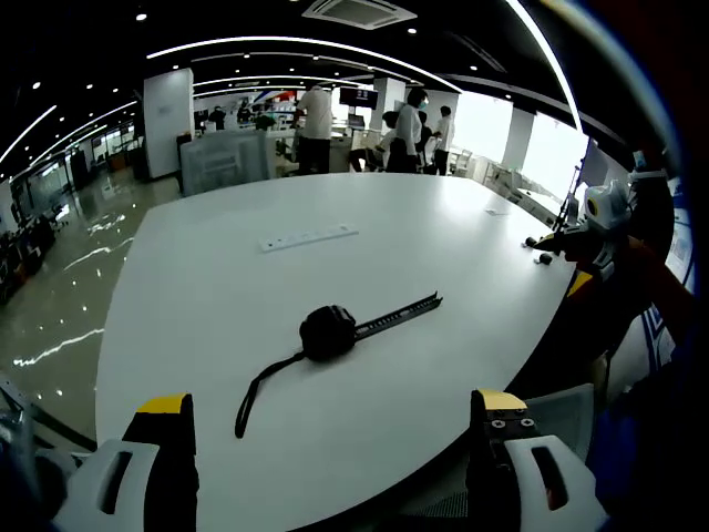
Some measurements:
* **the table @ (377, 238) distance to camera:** 672 millimeters.
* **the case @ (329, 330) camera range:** 342 millimeters.
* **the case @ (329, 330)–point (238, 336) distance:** 171 millimeters.
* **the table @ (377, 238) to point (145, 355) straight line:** 648 millimeters.
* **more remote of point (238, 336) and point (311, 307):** Point (311, 307).
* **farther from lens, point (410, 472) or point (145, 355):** Point (145, 355).
